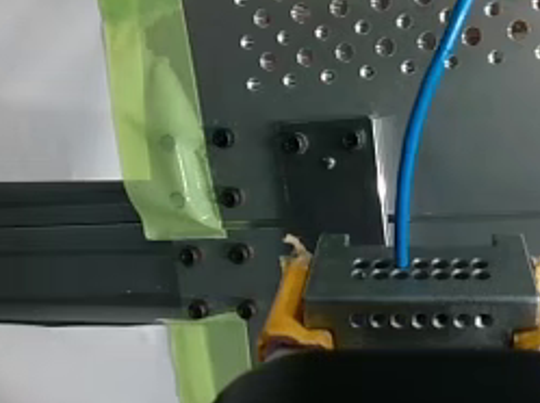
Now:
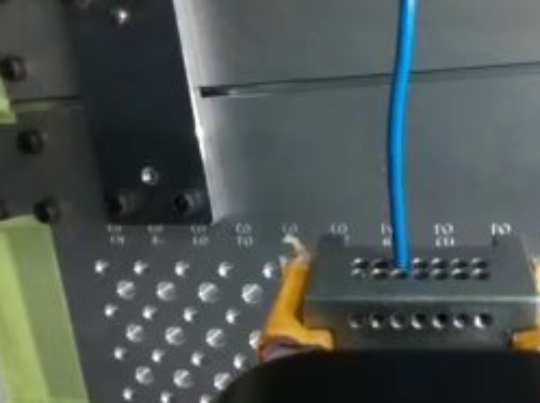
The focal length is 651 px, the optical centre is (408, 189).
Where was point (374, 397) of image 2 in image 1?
on the gripper
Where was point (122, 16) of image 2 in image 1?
[332, 162]
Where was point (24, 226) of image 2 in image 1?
[223, 321]
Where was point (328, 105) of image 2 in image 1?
[494, 231]
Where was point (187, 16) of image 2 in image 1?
[383, 163]
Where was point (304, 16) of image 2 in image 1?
[479, 166]
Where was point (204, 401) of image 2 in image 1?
out of view
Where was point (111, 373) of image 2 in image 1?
out of view
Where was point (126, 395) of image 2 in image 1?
out of view
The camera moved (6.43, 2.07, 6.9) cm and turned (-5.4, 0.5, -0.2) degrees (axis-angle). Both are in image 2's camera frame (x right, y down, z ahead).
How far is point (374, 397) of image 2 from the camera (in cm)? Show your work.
Match in image 1: it moves with the camera, so can't triangulate
Depth ≈ 8.4 cm
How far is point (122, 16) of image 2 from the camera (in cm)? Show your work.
Match in image 1: (332, 162)
Lens distortion: small
Without the rotation = (332, 162) rotated by (5.4, -0.5, 0.2) degrees = (326, 100)
Disparity in x = 326 - 122 = 204 px
Pixels from centre = 326 - 408 = -82 px
Depth = (focal length * move right - pixels from centre * move ahead) / disparity = (651 * 6.43 - (-82) * 6.9) / 204 = (4185.93 - (-565.8)) / 204 = 4751.73 / 204 = 23.3 cm
